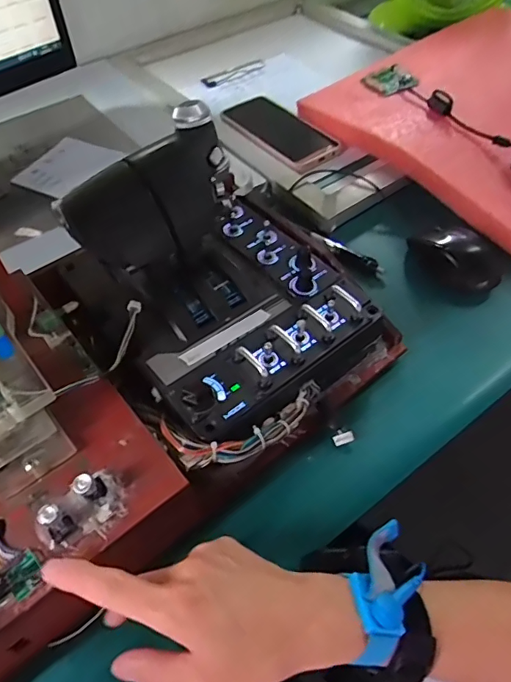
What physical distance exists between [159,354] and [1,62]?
451 millimetres

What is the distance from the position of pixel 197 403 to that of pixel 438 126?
0.47 metres

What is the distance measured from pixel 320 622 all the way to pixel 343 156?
0.53 m

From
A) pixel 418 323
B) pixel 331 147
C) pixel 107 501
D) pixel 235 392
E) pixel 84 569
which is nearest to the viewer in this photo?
pixel 84 569

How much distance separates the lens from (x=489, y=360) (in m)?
0.47

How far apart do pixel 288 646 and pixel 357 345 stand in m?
0.24

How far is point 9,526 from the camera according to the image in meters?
0.29

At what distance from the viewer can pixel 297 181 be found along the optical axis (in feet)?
1.87

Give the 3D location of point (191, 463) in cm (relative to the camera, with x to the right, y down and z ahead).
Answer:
(-4.2, 7.9, 31.9)

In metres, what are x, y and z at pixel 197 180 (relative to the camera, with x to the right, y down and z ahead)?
(-0.048, -0.131, 0.401)

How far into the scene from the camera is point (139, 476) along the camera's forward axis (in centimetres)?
30.4

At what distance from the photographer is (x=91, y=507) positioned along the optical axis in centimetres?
28.8

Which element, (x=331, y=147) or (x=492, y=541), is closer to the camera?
(x=331, y=147)

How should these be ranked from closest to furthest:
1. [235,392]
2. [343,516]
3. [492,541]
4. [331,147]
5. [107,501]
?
[107,501] → [235,392] → [343,516] → [331,147] → [492,541]

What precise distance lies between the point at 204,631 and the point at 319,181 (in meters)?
0.48

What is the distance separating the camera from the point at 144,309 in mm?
390

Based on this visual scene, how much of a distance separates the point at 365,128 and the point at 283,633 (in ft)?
1.87

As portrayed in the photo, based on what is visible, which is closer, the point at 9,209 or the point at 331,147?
the point at 9,209

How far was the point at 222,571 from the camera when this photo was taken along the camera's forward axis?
0.845 ft

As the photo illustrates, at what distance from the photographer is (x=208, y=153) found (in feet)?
1.31

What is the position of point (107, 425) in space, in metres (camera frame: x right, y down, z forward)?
(-0.099, 0.056, 0.328)

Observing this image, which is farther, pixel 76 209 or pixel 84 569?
pixel 76 209

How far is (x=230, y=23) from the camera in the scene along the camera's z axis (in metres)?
0.84
